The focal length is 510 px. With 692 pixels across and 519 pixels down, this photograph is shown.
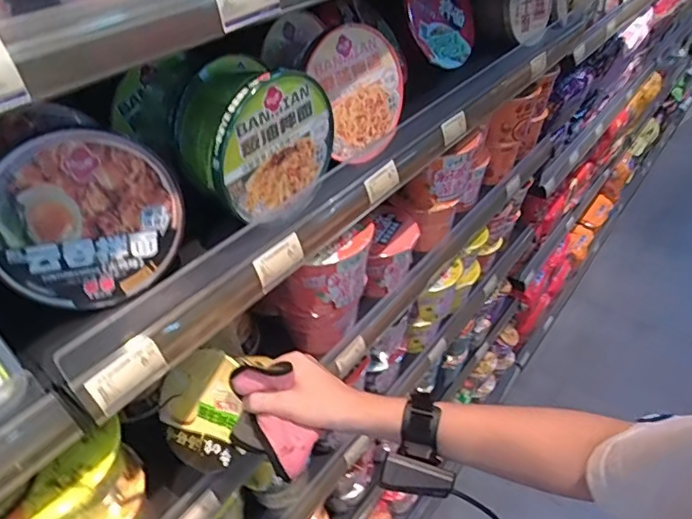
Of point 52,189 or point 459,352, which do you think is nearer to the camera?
point 52,189

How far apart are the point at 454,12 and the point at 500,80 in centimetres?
15.0

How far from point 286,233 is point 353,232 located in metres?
0.13

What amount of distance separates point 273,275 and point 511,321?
122.9 cm

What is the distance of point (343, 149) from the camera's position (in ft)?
2.13

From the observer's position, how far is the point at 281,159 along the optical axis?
0.54m

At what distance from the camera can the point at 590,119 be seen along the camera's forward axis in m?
1.50

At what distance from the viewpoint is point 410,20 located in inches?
33.67

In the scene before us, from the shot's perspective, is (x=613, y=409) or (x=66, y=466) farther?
(x=613, y=409)

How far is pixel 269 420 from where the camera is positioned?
52.5 centimetres

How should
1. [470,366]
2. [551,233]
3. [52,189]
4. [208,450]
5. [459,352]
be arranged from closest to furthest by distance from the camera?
[52,189] < [208,450] < [459,352] < [470,366] < [551,233]

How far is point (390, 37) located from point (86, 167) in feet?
2.01

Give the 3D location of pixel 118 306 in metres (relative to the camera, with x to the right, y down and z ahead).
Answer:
(-0.214, 0.044, 0.487)

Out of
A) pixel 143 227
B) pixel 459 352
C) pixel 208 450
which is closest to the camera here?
pixel 143 227

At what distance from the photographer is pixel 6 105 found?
31.1cm

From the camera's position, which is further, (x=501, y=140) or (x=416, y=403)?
(x=501, y=140)

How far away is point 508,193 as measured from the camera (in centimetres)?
114.2

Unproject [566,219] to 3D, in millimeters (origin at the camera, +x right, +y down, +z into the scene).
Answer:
(776, -139, 1777)

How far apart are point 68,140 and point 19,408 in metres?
0.22

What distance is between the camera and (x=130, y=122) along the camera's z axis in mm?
562

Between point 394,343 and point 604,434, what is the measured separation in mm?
542

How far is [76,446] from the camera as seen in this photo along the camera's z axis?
508 millimetres

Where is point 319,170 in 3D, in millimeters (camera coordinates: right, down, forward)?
(-30, -105, 600)
